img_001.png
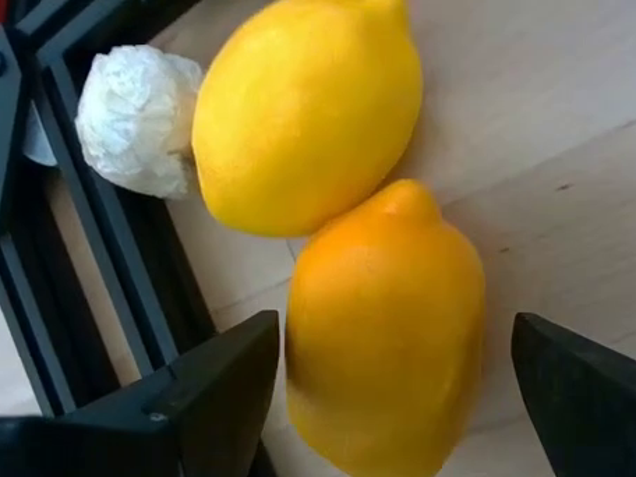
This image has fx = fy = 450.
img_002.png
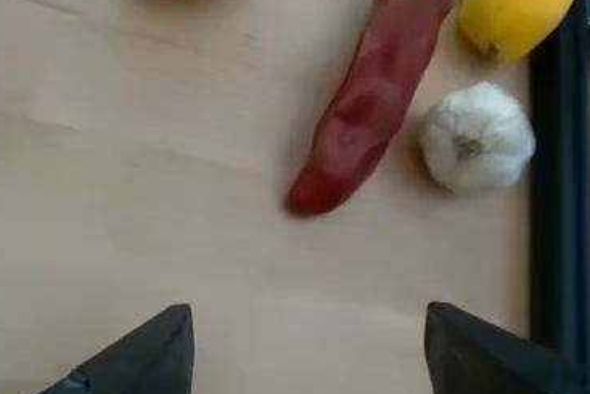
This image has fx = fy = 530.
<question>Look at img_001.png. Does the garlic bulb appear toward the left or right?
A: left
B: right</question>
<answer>A</answer>
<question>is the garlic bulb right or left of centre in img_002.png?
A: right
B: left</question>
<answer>A</answer>
